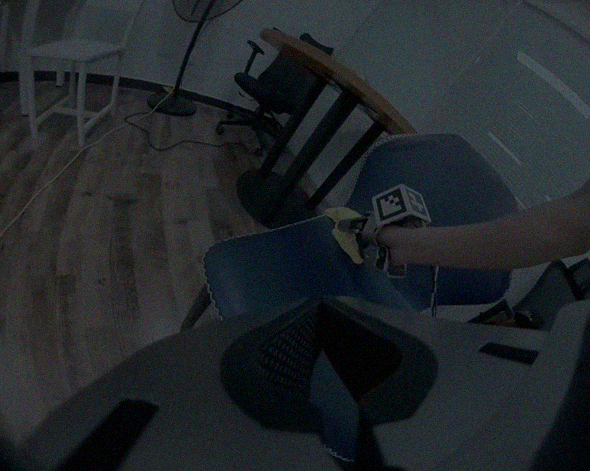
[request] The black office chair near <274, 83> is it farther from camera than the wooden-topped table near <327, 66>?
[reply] Yes
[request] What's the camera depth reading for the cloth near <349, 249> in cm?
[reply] 40.3 centimeters
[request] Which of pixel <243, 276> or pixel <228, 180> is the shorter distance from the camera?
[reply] Pixel <243, 276>
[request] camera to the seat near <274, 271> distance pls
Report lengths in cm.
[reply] 28.8 centimeters
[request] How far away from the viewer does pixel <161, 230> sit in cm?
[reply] 61.4 centimeters
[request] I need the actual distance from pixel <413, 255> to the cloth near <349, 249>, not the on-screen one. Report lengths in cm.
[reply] 16.2 centimeters
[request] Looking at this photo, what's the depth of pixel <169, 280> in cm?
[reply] 54.3 centimeters
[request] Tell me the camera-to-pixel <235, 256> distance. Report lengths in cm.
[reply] 26.5 centimeters
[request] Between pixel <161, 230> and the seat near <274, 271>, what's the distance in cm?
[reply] 58.4 centimeters
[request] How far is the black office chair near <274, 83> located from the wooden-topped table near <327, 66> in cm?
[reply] 140.0 centimeters
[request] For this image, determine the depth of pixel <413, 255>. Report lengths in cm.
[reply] 25.4 centimeters
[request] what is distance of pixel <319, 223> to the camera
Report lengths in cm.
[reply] 43.2 centimeters
